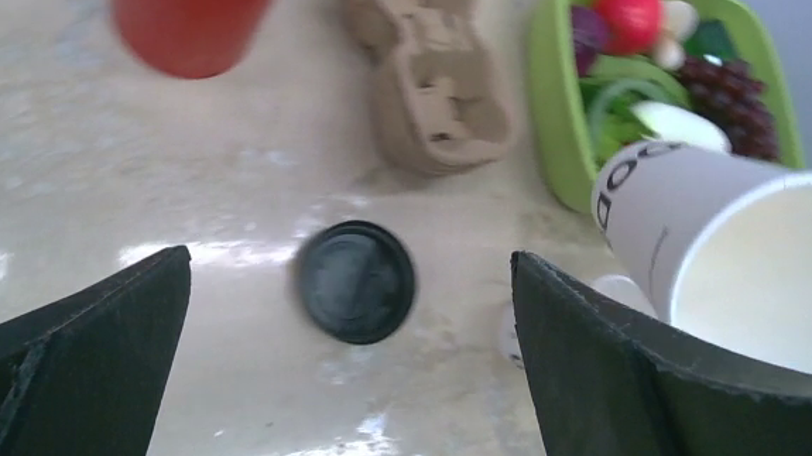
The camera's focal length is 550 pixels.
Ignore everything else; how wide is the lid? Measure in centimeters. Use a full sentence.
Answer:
For the lid, the width is 8.9cm.
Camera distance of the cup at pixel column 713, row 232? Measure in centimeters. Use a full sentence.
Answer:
The cup at pixel column 713, row 232 has a depth from the camera of 18.7cm.
